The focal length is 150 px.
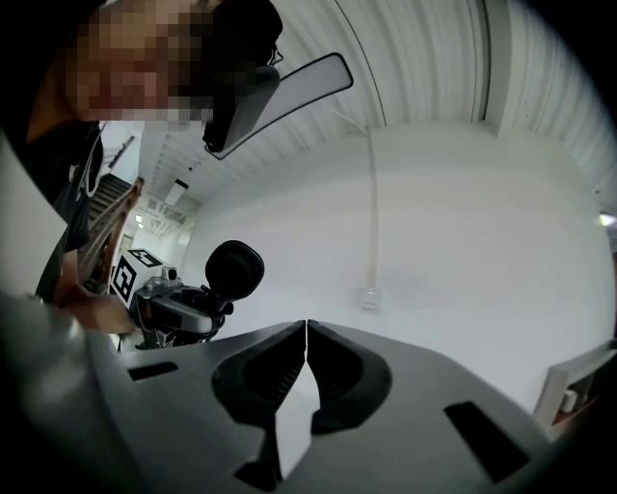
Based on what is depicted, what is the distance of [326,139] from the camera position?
3.235 feet

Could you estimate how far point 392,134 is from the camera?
28.56 inches

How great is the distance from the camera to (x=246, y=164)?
1310 millimetres

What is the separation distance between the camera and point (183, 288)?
194 millimetres

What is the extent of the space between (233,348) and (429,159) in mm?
979

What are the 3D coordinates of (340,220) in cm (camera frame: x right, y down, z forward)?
(15.6, -13.6, 72.5)

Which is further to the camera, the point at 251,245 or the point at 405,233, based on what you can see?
the point at 251,245

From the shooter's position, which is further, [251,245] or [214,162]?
[214,162]

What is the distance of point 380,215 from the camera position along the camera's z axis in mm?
629

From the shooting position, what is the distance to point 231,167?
135.6cm

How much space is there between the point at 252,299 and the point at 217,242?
2.697ft

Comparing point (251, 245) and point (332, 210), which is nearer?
point (332, 210)

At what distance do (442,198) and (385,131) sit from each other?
622 mm

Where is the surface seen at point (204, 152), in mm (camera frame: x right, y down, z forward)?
(-1062, -955, 1135)

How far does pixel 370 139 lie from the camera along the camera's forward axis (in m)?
0.799

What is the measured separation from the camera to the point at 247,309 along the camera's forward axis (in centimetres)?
84.7

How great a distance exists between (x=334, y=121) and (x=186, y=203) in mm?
2671
